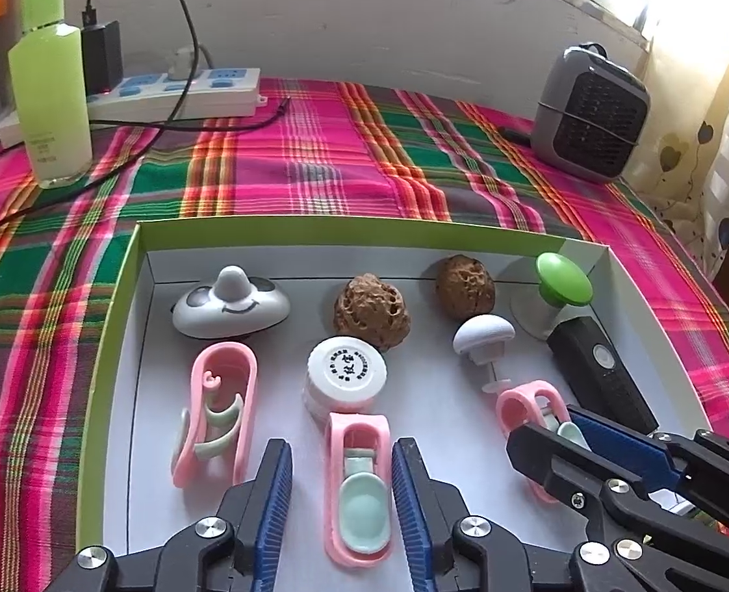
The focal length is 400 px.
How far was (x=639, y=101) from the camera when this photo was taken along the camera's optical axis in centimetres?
29.4

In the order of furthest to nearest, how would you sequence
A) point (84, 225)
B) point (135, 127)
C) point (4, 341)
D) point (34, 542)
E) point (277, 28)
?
point (277, 28) → point (135, 127) → point (84, 225) → point (4, 341) → point (34, 542)

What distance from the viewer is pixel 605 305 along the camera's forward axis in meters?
0.203

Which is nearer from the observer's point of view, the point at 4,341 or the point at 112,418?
the point at 112,418

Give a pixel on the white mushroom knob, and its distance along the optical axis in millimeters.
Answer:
(484, 340), 151 millimeters

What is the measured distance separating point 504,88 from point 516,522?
58.4 cm

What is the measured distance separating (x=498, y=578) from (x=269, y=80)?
44.7 cm

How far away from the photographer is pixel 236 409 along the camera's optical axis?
0.381ft

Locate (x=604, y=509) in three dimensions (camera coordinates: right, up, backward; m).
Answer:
(0.066, -0.054, -0.081)

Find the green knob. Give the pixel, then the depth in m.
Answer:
[563,279], 0.173 m

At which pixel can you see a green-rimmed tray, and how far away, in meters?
(117, 327), 0.113 meters

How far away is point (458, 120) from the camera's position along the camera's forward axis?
15.37 inches

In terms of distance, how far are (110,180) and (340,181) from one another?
0.150 metres

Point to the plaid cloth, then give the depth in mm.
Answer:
(16, 310), 138 mm

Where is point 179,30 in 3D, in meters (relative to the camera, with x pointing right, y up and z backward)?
(-0.217, 0.337, -0.376)

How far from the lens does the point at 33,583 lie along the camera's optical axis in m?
0.069

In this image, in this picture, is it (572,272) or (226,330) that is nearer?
(226,330)

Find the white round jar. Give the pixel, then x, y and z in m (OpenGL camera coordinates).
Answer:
(345, 377), at (-0.006, -0.026, -0.128)

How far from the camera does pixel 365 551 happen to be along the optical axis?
0.088 m

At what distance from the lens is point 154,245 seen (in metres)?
0.147

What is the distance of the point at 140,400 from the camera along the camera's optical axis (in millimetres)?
124

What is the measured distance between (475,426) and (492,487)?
0.083 ft
